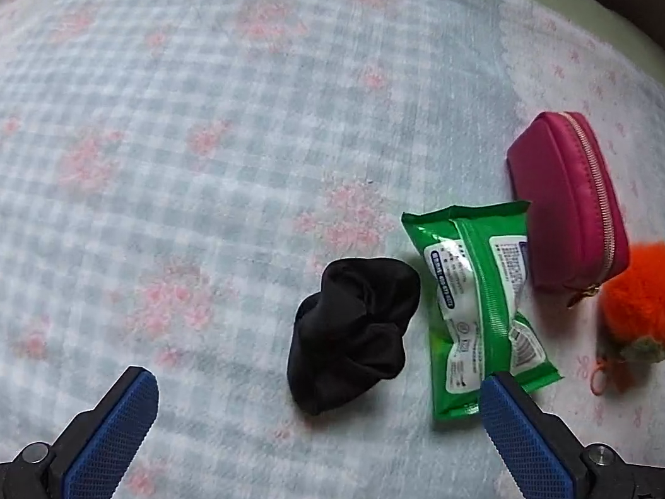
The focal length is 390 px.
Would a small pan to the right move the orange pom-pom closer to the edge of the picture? No.
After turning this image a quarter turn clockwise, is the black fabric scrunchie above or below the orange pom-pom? Above.
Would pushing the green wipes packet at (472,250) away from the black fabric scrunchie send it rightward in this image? Yes.
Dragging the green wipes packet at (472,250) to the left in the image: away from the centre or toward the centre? Toward the centre.
